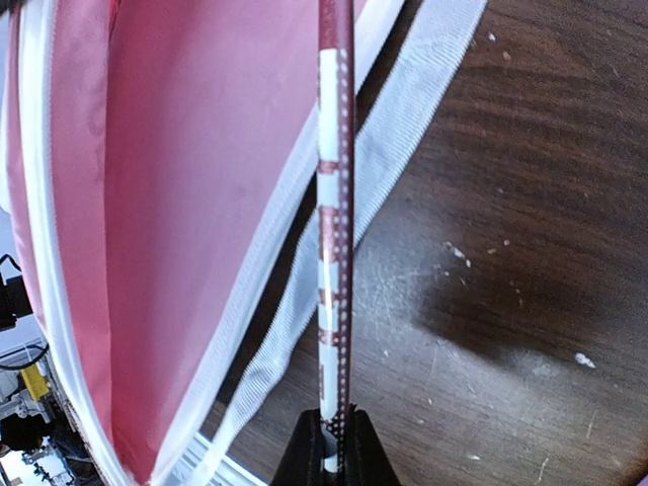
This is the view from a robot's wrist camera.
Range to the surface at (248, 355)?
Roughly 6.9 inches from the viewpoint.
depth from camera for the surface at (612, 103)
About 2.9 inches from the camera.
I want to know how far the surface at (71, 89) is from the camera.
Its depth is about 6.5 inches.
How far is the surface at (513, 299) away from the surface at (612, 103)?
Around 2.8 inches, point to point.
